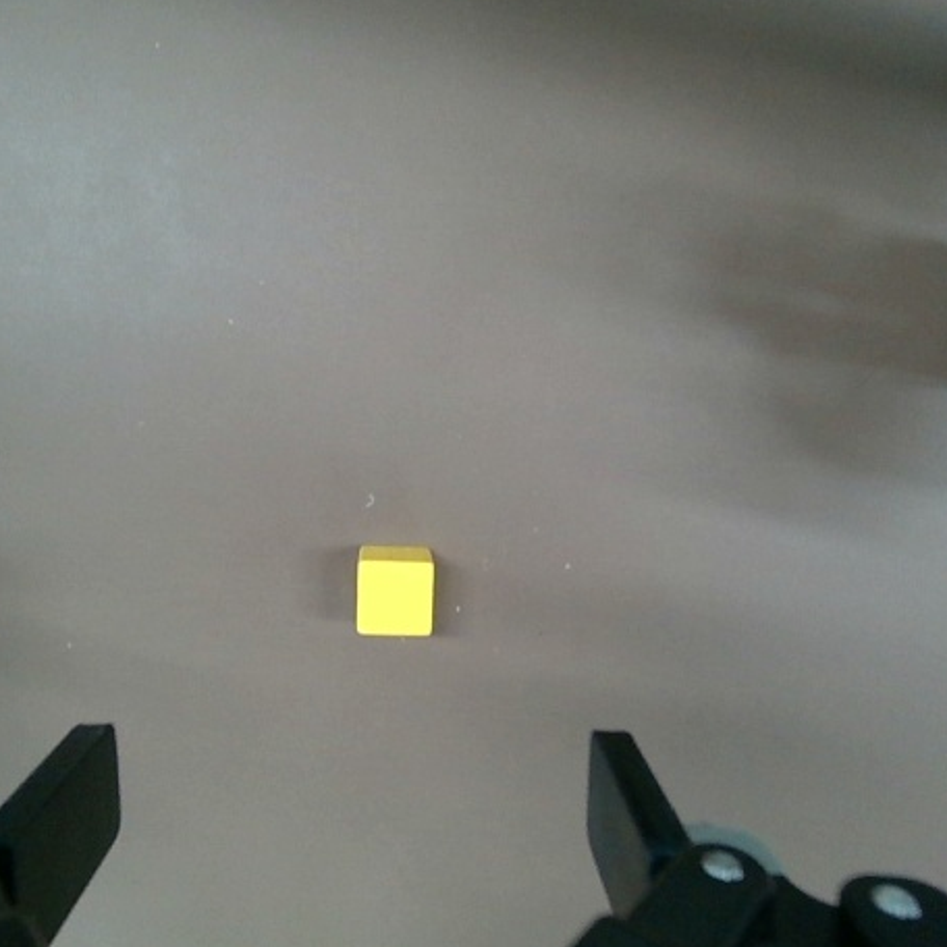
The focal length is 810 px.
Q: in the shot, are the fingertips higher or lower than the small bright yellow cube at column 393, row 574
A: lower
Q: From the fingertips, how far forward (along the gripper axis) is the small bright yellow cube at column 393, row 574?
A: 0.357 m
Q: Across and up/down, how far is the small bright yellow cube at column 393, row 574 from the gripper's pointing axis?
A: 0.001 m to the right / 0.058 m down
